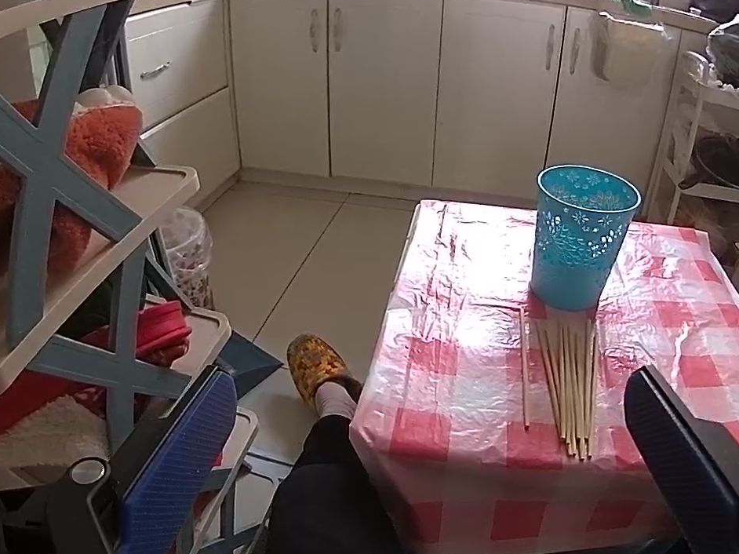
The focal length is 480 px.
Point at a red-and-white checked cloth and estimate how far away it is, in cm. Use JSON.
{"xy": [476, 484], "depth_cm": 42.8}
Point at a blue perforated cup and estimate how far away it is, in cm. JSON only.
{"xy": [585, 211], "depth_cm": 53.6}
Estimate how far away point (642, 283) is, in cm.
68.0
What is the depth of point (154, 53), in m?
1.144
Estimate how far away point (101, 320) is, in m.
0.292
